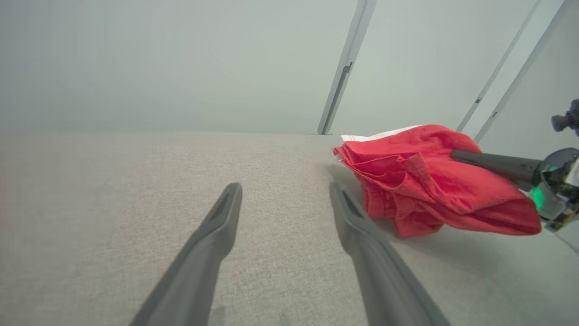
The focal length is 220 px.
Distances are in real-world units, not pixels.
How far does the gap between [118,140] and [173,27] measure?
0.324 m

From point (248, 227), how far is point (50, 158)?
0.235 metres

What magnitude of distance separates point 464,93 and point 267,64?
0.987 meters

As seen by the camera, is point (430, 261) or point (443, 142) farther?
point (443, 142)

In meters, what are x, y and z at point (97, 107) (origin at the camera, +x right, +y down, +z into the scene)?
(-0.439, -0.114, 0.503)

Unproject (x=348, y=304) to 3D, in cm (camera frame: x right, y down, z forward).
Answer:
(4.7, 11.7, 17.6)

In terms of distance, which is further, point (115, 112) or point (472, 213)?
point (115, 112)

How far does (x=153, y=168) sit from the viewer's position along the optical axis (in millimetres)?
258

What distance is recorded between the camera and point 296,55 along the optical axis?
0.652 meters

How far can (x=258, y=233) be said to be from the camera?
0.691 ft

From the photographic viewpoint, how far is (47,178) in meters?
0.210

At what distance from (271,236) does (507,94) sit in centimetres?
139.6

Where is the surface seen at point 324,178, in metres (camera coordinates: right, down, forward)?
(0.051, 0.031, 0.323)

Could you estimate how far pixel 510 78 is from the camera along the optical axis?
3.266 feet

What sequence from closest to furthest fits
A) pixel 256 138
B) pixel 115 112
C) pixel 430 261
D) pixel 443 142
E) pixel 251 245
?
1. pixel 251 245
2. pixel 430 261
3. pixel 443 142
4. pixel 256 138
5. pixel 115 112

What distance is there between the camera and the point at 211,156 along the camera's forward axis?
1.017ft

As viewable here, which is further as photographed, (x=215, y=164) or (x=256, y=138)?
(x=256, y=138)

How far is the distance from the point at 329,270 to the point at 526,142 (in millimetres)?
1379

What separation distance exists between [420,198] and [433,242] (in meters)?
0.082

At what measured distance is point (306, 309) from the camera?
165 millimetres

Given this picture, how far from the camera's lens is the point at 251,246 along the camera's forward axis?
19.7 centimetres

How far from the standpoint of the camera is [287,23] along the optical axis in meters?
0.595

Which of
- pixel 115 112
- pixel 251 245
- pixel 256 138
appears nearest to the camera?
pixel 251 245
